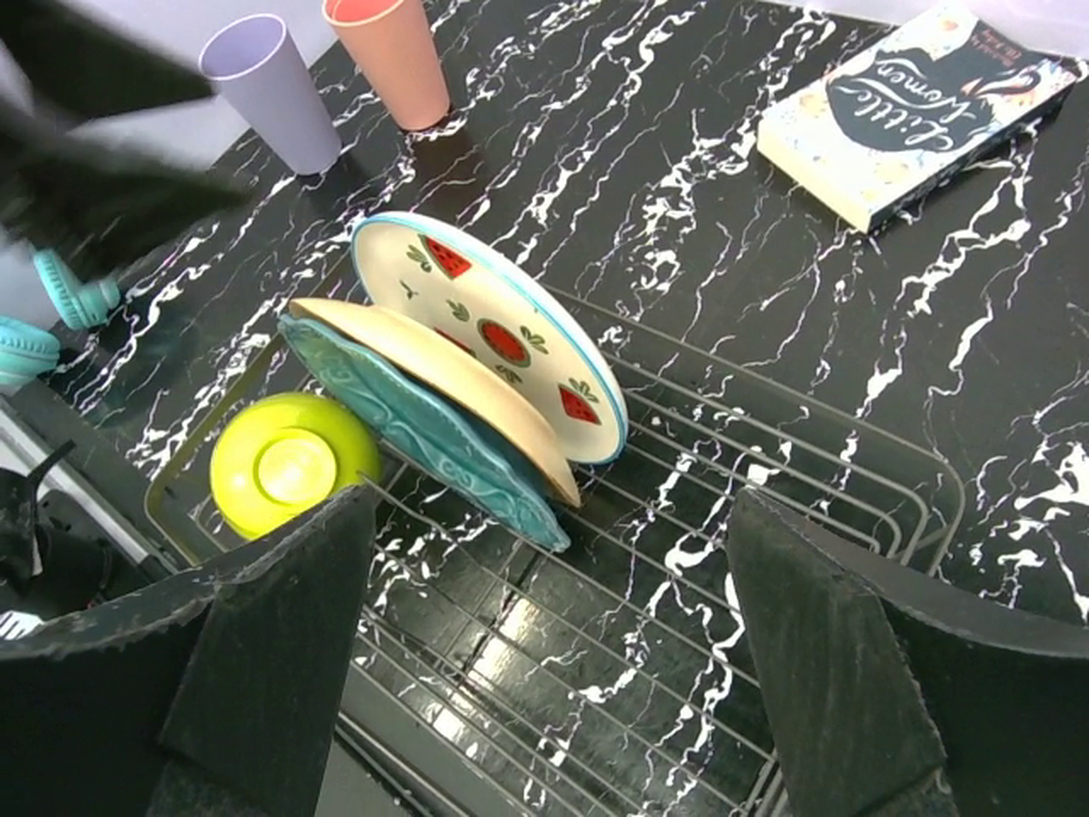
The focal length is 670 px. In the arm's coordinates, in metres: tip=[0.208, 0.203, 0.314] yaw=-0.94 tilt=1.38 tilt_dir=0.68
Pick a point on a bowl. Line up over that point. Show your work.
Bowl: at (296, 446)
Spot straight below the gripper: (668, 680)
Error right in the picture: about -0.203 m
Error up in the picture: about 0.127 m
Picture right, in the arm's axes = (cos(yaw), sin(yaw)) = (cos(-0.94), sin(-0.94)) = (0.590, -0.808)
Picture up, in the arm's axes = (-sin(yaw), cos(yaw)) = (0.808, 0.590)
Move = error right * picture right + error up * picture up = -0.203 * (0.590, -0.808) + 0.127 * (0.808, 0.590) = (-0.017, 0.239) m
New position = tip + move = (0.208, 0.203) + (-0.017, 0.239) = (0.191, 0.442) m
Distance to move = sqrt((-0.017)^2 + 0.239^2) = 0.240 m
Already lined up (within 0.02 m)? 0.240 >= 0.02, so no
